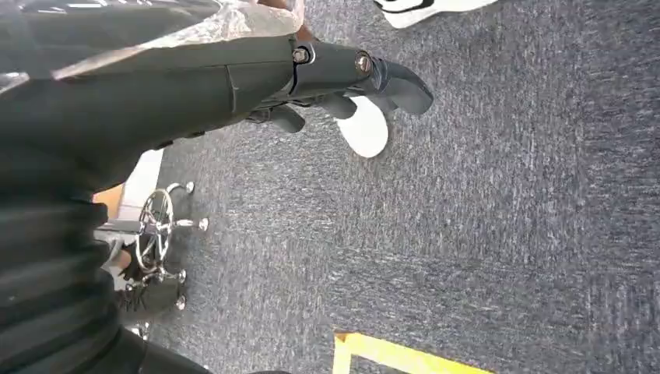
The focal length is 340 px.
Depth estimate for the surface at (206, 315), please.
Seen from the camera, the surface at (206, 315) lies at a depth of 107.7 cm.
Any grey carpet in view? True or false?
True
